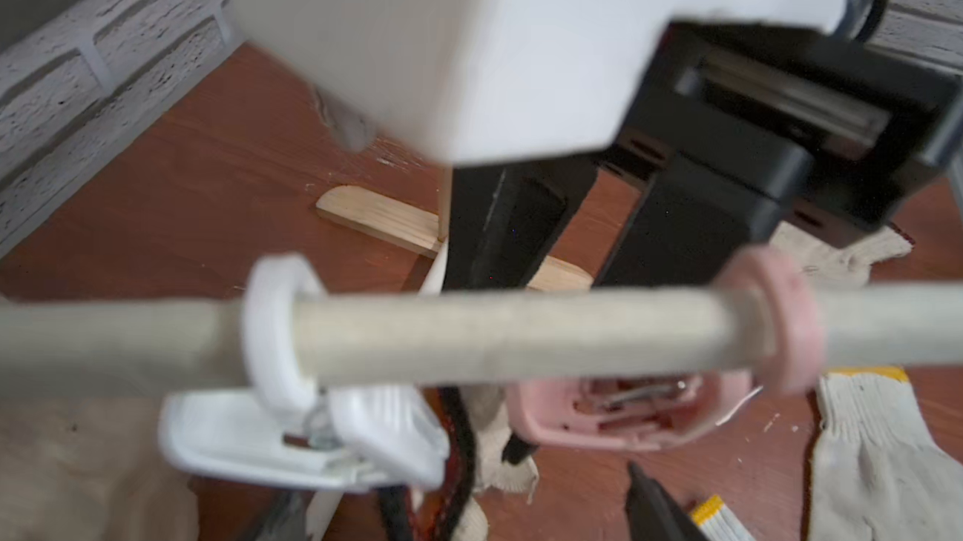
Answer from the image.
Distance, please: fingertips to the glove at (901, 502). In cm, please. 34.1
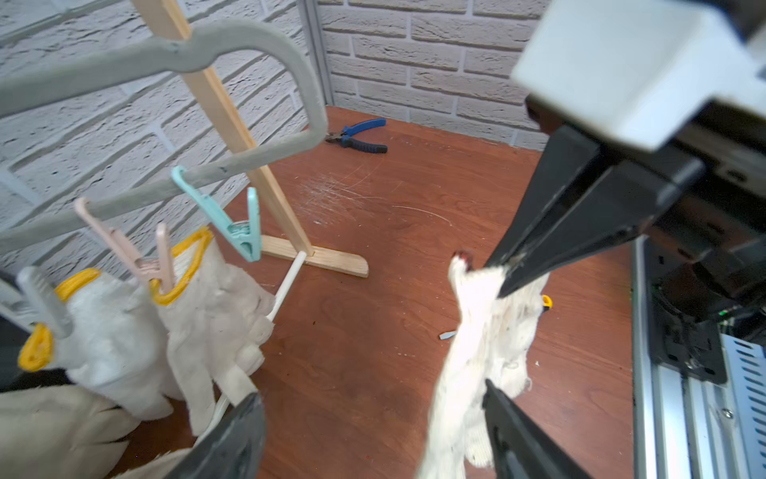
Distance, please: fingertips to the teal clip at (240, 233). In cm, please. 15.4
